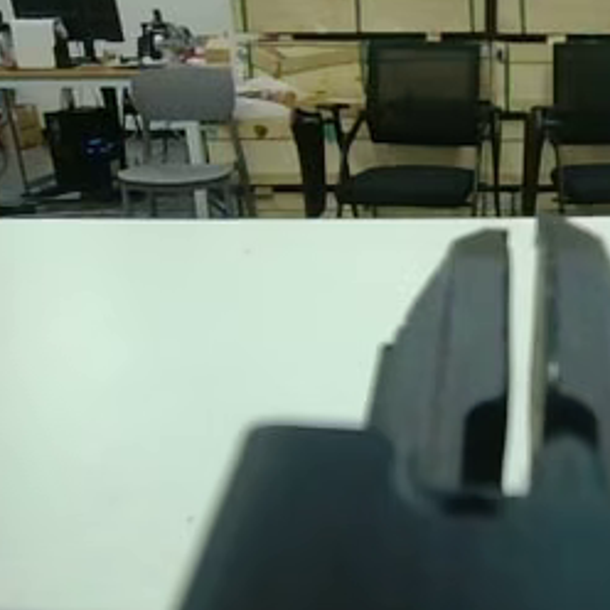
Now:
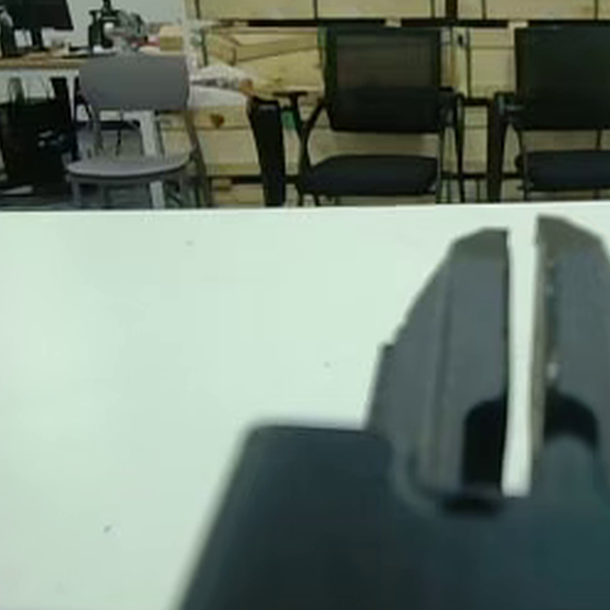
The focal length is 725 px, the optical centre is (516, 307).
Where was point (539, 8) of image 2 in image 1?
[578, 23]
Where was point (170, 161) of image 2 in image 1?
[215, 170]
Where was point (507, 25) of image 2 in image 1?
[546, 40]
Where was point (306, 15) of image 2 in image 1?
[349, 29]
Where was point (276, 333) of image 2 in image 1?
[330, 336]
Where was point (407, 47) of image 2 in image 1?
[445, 61]
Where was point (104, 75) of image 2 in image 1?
[153, 85]
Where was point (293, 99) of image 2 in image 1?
[335, 111]
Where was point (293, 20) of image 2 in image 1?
[337, 34]
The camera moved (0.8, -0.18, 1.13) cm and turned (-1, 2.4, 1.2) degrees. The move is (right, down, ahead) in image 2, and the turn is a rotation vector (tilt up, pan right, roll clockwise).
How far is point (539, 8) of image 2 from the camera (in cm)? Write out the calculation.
In image 1: (578, 23)
Lens distortion: small
With the camera's turn undone = (578, 23) rotated by (1, -2.4, -1.2) degrees = (542, 8)
Disparity in x = 542 - 539 = 3 px, too small to triangulate
Depth ≈ 258.0 cm
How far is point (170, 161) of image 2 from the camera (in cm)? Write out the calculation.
In image 1: (215, 170)
Lens distortion: small
With the camera's turn undone = (215, 170) rotated by (1, -2.4, -1.2) degrees = (175, 161)
Disparity in x = 175 - 170 = 5 px, too small to triangulate
Depth ≈ 232.1 cm
